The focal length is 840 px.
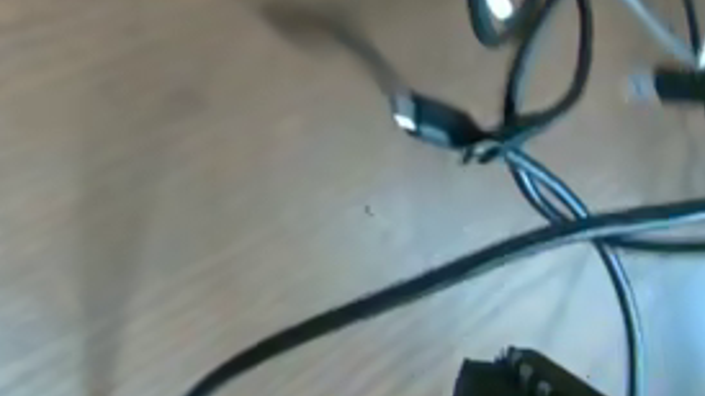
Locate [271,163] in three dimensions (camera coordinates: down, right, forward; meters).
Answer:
(-0.010, -0.025, 0.252)

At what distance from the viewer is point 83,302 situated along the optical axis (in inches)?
7.93

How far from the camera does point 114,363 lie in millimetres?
211

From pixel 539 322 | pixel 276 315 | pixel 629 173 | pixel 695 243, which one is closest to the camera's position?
pixel 276 315

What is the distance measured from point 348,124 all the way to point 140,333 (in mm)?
103

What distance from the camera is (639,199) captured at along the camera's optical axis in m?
0.48

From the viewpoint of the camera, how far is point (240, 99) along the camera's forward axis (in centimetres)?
23.9

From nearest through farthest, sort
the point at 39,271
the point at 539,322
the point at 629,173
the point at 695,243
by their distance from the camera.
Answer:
the point at 39,271, the point at 539,322, the point at 629,173, the point at 695,243

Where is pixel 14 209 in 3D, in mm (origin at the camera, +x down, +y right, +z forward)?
(3, -77, 183)

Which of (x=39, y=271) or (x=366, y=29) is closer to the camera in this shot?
(x=39, y=271)

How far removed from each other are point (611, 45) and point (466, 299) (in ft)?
0.57

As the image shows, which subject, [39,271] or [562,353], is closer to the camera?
[39,271]

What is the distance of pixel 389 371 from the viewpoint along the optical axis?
0.31 m

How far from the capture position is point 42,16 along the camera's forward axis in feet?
0.60

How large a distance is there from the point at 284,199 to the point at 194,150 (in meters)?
0.04

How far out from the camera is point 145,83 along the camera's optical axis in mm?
211

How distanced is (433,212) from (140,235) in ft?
0.45

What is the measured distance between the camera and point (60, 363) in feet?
0.65

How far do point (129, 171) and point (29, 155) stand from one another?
0.03 m

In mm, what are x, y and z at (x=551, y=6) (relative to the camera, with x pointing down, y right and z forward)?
(-87, 87, 392)

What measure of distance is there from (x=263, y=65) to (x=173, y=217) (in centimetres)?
5.5

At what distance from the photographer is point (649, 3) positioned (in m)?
0.49

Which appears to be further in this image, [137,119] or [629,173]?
[629,173]
